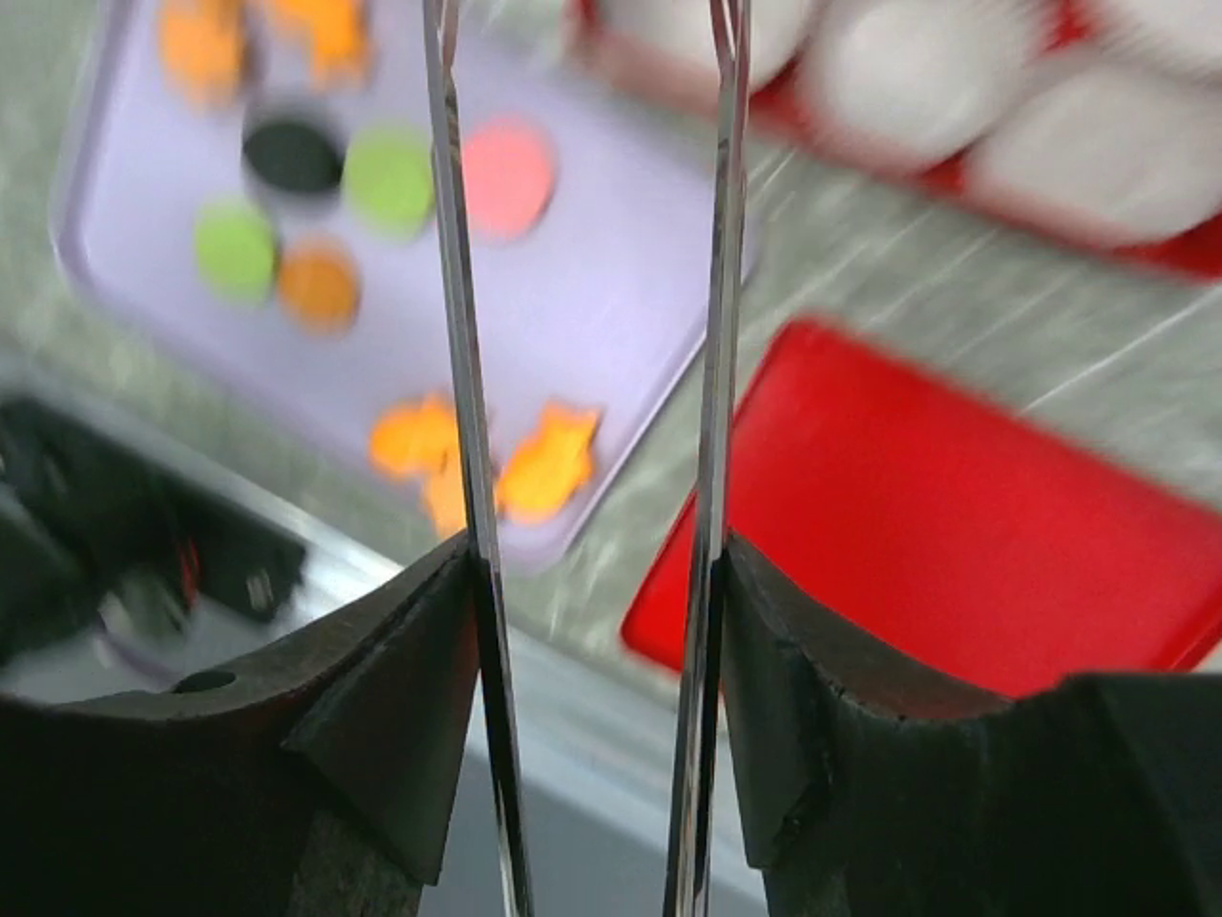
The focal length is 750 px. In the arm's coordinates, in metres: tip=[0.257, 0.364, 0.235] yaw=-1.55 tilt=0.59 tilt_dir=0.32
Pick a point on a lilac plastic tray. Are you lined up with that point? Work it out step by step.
Lilac plastic tray: pixel (592, 304)
Where the gripper would land: (710, 355)
Offset right in the image ≈ -0.055 m
Offset up in the image ≈ 0.022 m
Image right, in the arm's axes = (cos(yaw), sin(yaw)) = (cos(-1.55), sin(-1.55)) = (0.021, -1.000)
Image up, in the arm's axes = (-sin(yaw), cos(yaw)) = (1.000, 0.021)
Move = offset right × image right + offset up × image up = -0.055 × (0.021, -1.000) + 0.022 × (1.000, 0.021) = (0.021, 0.055) m
Target = tip + move = (0.257, 0.364) + (0.021, 0.055) = (0.278, 0.419) m
Distance to move = √(0.021² + 0.055²) = 0.059 m
Lined up (within 0.02 m)? 0.059 ≥ 0.02, so no
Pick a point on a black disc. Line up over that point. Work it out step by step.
Black disc: pixel (291, 153)
Where the gripper would land: (710, 355)
Offset right in the image ≈ -0.190 m
Offset up in the image ≈ 0.090 m
Image right, in the arm's axes = (cos(yaw), sin(yaw)) = (cos(-1.55), sin(-1.55)) = (0.021, -1.000)
Image up, in the arm's axes = (-sin(yaw), cos(yaw)) = (1.000, 0.021)
Move = offset right × image right + offset up × image up = -0.190 × (0.021, -1.000) + 0.090 × (1.000, 0.021) = (0.086, 0.192) m
Target = tip + move = (0.257, 0.364) + (0.086, 0.192) = (0.343, 0.556) m
Distance to move = √(0.086² + 0.192²) = 0.210 m
Lined up before moving (within 0.02 m)? 0.210 ≥ 0.02, so no
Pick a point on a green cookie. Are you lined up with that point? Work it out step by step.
Green cookie: pixel (388, 170)
Where the gripper would land: (710, 355)
Offset right in the image ≈ -0.146 m
Offset up in the image ≈ 0.082 m
Image right, in the arm's axes = (cos(yaw), sin(yaw)) = (cos(-1.55), sin(-1.55)) = (0.021, -1.000)
Image up, in the arm's axes = (-sin(yaw), cos(yaw)) = (1.000, 0.021)
Move = offset right × image right + offset up × image up = -0.146 × (0.021, -1.000) + 0.082 × (1.000, 0.021) = (0.079, 0.148) m
Target = tip + move = (0.257, 0.364) + (0.079, 0.148) = (0.336, 0.512) m
Distance to move = √(0.079² + 0.148²) = 0.168 m
Lined up (within 0.02 m)? 0.168 ≥ 0.02, so no
